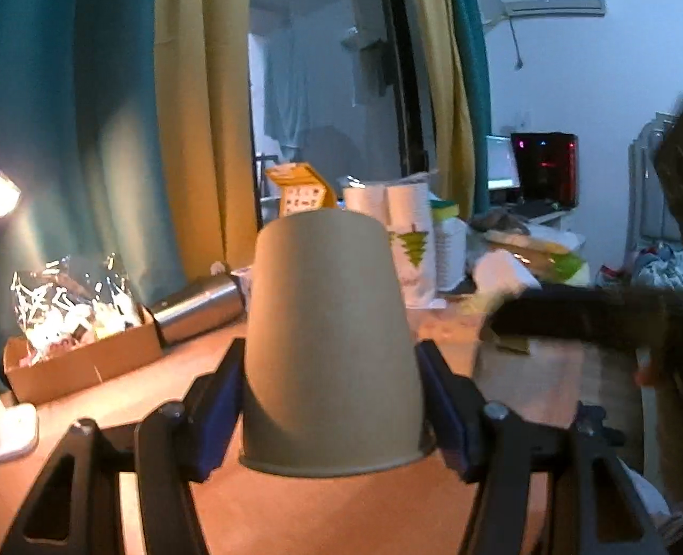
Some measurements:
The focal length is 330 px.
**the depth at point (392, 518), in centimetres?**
20.3 centimetres

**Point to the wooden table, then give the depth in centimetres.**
(312, 533), 19.2 centimetres

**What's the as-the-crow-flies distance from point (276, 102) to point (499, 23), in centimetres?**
173.4 centimetres

